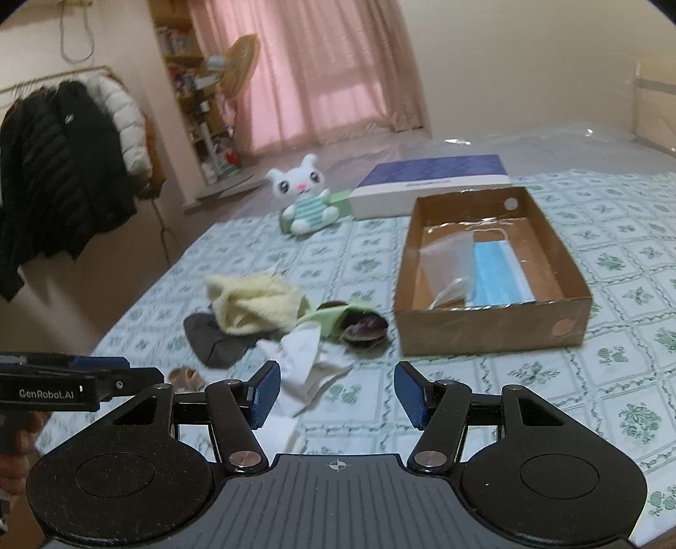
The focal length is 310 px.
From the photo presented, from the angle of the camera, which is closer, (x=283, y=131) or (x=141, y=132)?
(x=141, y=132)

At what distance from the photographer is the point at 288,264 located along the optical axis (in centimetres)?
61.1

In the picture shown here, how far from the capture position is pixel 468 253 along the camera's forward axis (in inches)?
16.92

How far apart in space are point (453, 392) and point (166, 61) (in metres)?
2.417

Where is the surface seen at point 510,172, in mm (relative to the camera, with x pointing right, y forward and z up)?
(486, 741, 336)

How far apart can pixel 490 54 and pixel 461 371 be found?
1.466m

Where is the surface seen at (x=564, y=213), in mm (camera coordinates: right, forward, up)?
(447, 488, 156)

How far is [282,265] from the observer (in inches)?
24.15

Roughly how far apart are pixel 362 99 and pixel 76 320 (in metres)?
2.178

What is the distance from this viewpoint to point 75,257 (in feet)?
3.031

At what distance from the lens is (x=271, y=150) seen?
2.210 metres

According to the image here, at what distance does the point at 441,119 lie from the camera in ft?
4.096

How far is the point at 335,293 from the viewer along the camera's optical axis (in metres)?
0.490

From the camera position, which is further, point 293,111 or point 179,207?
point 293,111

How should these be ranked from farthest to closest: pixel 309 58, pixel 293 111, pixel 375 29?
pixel 293 111 → pixel 309 58 → pixel 375 29

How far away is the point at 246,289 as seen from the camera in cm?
42.8

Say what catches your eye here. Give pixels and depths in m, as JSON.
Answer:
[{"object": "open cardboard box", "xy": [486, 334], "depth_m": 0.296}, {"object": "crumpled white cloth", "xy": [304, 374], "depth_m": 0.304}, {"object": "yellow towel", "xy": [254, 302], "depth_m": 0.421}]

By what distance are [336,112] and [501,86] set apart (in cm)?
121.6
